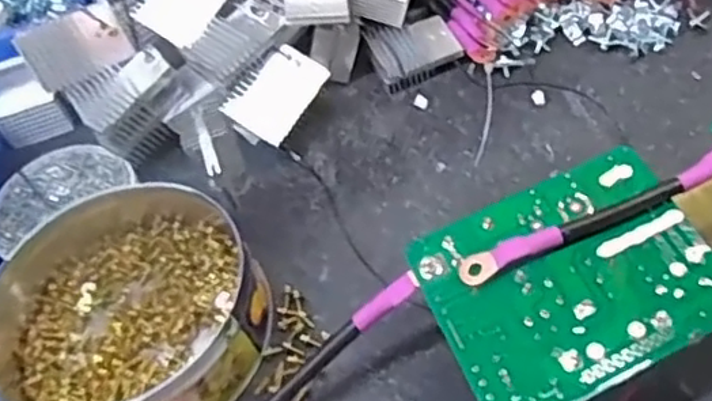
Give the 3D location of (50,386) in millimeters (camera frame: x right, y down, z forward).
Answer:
(-177, 109, 499)

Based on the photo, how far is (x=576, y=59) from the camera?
0.577 metres

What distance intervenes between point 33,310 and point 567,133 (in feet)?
1.218

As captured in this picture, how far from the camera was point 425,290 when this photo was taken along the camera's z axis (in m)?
0.419

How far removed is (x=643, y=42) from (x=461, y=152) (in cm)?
17.4

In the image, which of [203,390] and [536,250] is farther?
[203,390]

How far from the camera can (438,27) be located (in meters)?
0.595

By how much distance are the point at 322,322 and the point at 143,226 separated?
145 mm

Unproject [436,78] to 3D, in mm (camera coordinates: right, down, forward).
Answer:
(63, -95, 587)

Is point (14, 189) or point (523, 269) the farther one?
point (14, 189)

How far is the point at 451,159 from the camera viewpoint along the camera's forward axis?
54.8 centimetres

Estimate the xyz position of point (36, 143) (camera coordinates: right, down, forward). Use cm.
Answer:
(-24.1, -4.6, 63.3)

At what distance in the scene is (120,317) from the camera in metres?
0.513

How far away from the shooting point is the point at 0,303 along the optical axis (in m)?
0.525

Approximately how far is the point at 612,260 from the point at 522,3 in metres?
0.271

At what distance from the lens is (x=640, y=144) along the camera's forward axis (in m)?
0.522

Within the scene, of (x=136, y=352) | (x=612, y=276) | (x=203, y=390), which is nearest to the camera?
(x=612, y=276)

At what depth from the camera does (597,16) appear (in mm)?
580

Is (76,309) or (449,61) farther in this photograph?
(449,61)

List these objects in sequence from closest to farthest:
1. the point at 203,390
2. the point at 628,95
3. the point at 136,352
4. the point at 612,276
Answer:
the point at 612,276, the point at 203,390, the point at 136,352, the point at 628,95

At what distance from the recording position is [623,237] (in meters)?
0.411

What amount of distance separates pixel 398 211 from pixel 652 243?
18.4cm

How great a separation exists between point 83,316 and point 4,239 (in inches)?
3.56
